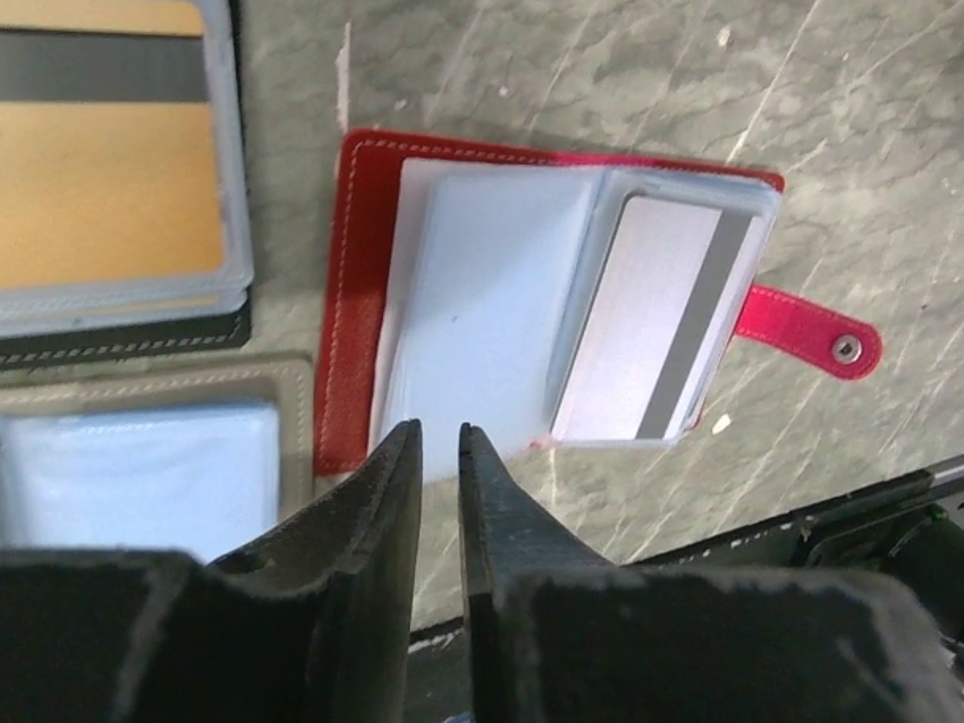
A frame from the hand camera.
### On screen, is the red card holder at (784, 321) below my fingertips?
no

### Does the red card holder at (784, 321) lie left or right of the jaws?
right

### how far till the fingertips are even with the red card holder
roughly 9.1cm

